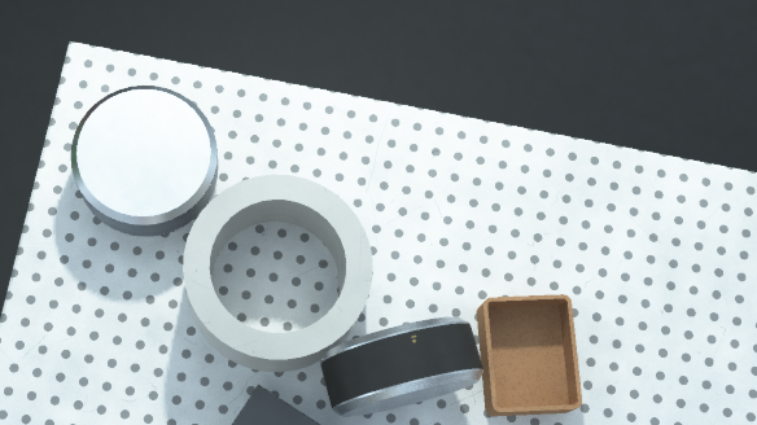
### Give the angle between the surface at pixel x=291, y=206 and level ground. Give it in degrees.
89

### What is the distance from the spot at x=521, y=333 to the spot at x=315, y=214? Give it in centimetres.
14

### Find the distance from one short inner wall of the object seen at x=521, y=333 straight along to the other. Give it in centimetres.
6

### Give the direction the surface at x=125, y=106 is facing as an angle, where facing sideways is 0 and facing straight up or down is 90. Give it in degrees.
90

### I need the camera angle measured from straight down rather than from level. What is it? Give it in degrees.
17

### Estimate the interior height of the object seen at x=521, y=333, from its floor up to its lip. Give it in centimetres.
2

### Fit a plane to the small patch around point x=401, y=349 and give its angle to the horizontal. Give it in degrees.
7

